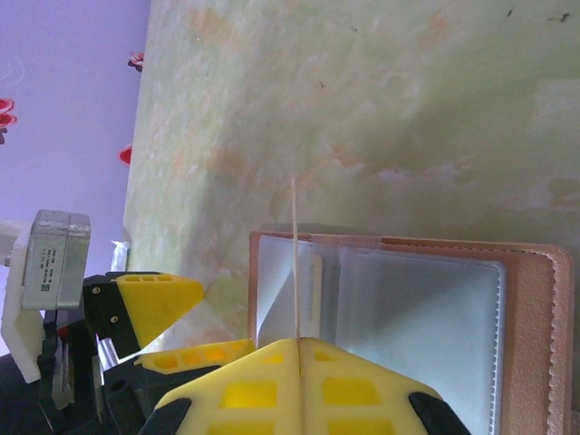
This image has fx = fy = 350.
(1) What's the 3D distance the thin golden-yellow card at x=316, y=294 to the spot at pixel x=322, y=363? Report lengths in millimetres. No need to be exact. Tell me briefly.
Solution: Straight line: 89 mm.
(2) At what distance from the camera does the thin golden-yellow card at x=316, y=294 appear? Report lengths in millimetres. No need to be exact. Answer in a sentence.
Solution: That's 165 mm.
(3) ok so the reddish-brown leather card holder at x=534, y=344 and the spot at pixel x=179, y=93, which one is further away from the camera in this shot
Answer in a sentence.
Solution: The more distant is the spot at pixel x=179, y=93.
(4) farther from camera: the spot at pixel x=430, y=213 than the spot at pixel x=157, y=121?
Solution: No.
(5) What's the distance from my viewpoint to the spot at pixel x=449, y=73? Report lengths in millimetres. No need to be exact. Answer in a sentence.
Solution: The camera is 127 mm from the spot at pixel x=449, y=73.
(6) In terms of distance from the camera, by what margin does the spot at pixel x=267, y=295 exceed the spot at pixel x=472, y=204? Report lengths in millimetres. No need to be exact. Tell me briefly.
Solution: Just about 79 mm.
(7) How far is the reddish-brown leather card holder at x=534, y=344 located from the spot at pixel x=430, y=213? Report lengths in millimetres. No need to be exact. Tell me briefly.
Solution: ~51 mm
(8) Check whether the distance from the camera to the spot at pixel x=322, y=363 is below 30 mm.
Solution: No.
